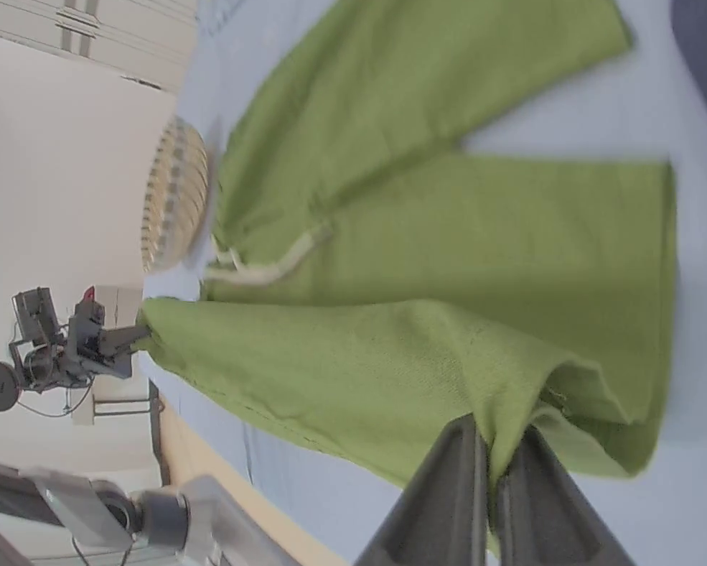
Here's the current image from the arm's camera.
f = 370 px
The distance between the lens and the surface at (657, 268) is 4.4 in.
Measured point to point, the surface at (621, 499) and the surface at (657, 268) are 4.0 in apart.
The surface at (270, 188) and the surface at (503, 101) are 10.3 in apart.
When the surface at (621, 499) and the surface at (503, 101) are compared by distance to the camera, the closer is the surface at (621, 499).
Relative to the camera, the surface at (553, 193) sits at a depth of 6.0 in.
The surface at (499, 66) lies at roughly 6.8 in from the camera.
